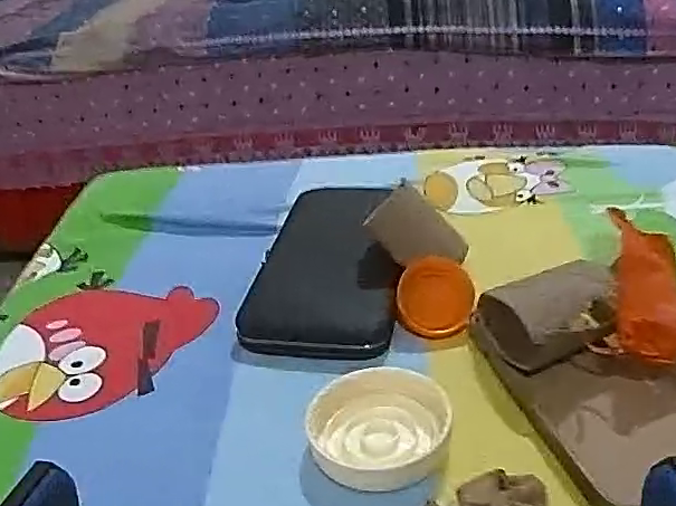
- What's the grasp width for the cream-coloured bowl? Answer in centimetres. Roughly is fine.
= 6
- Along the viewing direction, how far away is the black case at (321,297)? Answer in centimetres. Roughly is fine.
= 36
